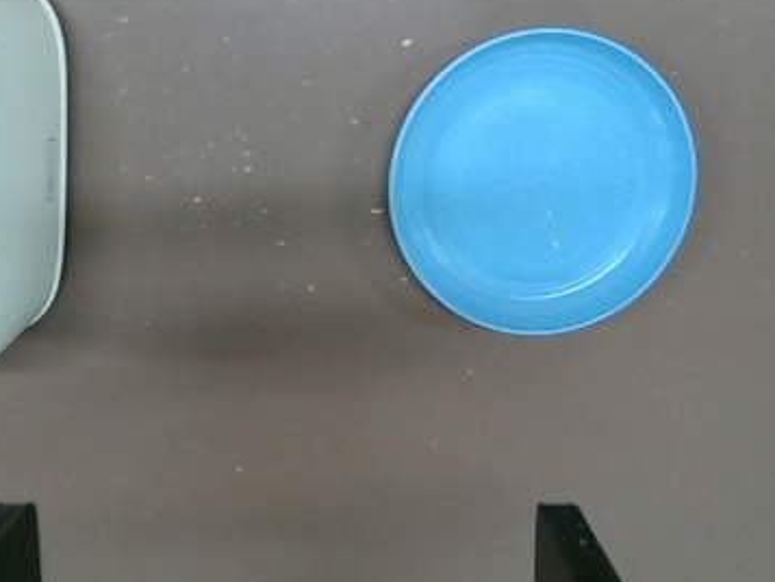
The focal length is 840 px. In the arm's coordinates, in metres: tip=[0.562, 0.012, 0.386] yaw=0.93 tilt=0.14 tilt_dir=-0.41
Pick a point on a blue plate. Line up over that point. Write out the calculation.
Blue plate: pixel (541, 170)
Spot straight below the gripper: (307, 164)
Offset right in the image: about 0.153 m
Offset up in the image: about -0.008 m
Image right, in the arm's axes = (cos(yaw), sin(yaw)) = (cos(0.93), sin(0.93)) = (0.598, 0.802)
Image up, in the arm's axes = (-sin(yaw), cos(yaw)) = (-0.802, 0.598)
Move = offset right * image right + offset up * image up = 0.153 * (0.598, 0.802) + (-0.008) * (-0.802, 0.598) = (0.098, 0.118) m
Goal = tip + move = (0.562, 0.012) + (0.098, 0.118) = (0.660, 0.130) m
Distance to move = sqrt(0.098^2 + 0.118^2) = 0.153 m
Lined up before the move (within 0.02 m)? 0.153 >= 0.02, so no
